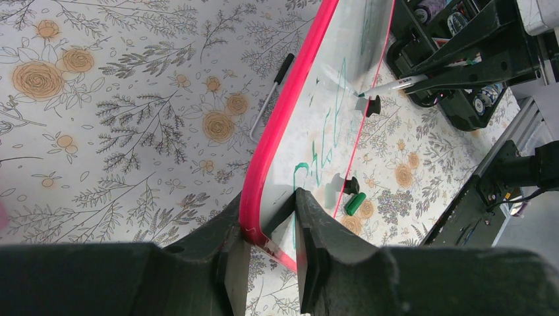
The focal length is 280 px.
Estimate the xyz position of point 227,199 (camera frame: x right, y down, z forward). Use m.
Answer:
(-0.065, 0.046, 0.341)

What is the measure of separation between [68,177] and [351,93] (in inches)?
10.92

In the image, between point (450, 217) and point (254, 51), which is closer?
point (254, 51)

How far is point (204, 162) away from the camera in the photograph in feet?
1.102

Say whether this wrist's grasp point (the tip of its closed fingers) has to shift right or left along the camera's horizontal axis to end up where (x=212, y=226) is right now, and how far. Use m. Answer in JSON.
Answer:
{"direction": "left", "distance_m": 0.020}

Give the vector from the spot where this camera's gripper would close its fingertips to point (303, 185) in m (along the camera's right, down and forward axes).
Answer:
(0.014, -0.006, 0.005)

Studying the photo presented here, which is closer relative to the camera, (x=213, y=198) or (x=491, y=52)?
(x=491, y=52)

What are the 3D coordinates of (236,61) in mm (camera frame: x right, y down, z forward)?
(-59, -133, 378)

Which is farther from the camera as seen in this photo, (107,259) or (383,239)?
(383,239)

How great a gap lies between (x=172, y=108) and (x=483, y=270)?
0.341m

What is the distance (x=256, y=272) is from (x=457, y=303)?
0.339 metres

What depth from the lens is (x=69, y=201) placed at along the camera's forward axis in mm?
271

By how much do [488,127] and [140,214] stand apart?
0.727 metres

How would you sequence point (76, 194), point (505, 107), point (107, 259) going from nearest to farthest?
point (107, 259), point (76, 194), point (505, 107)

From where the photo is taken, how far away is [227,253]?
2.70 inches

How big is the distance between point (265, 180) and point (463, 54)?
0.860 ft

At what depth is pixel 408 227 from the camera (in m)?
0.472

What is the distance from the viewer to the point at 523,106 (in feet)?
2.429

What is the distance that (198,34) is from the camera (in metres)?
0.359

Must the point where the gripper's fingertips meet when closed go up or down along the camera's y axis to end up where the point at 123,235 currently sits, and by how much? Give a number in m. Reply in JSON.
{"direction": "down", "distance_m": 0.057}

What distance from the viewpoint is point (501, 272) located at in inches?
1.25

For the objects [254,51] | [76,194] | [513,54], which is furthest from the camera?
[254,51]

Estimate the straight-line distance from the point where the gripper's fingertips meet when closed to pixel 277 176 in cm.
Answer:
4.2

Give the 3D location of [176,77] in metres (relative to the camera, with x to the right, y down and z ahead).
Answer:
(-0.125, -0.100, 0.338)

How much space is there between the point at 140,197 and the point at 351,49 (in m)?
0.253

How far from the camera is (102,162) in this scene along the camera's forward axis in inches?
11.37

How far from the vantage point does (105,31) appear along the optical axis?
1.020 feet
